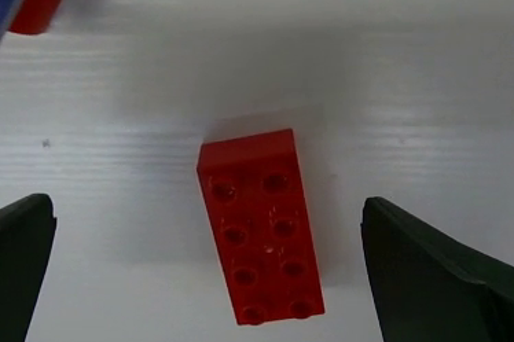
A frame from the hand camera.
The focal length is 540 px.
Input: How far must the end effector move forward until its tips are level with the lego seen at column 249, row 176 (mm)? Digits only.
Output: 17
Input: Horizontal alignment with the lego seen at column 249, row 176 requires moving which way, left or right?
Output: right
